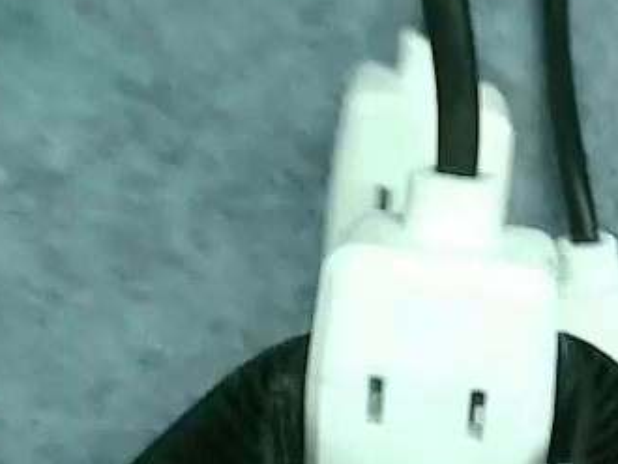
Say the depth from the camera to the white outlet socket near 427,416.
10.3 centimetres
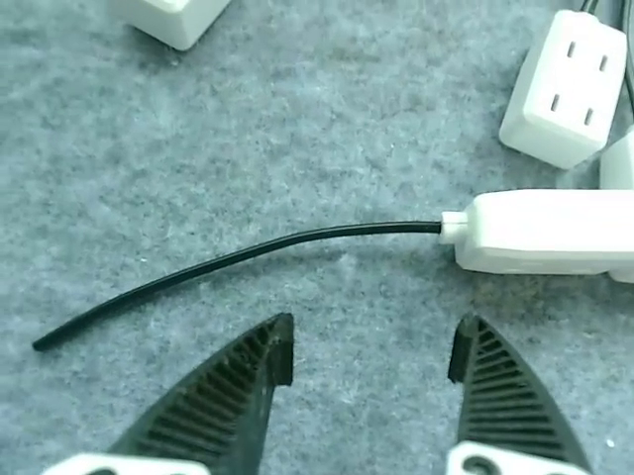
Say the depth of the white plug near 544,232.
12.9 centimetres
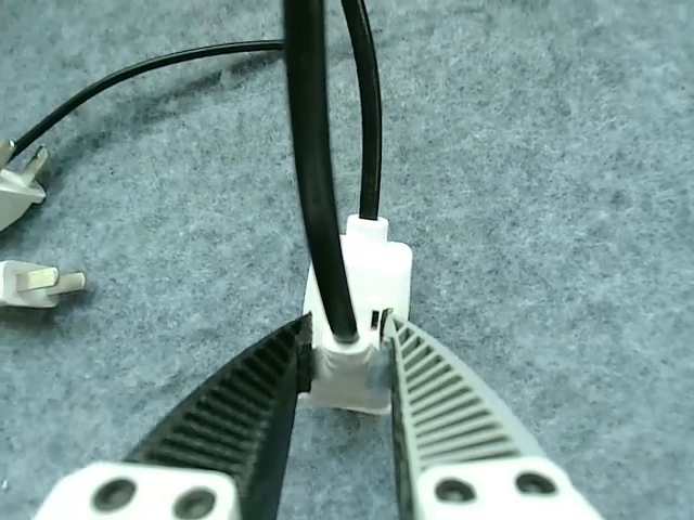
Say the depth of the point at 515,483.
7.6 centimetres
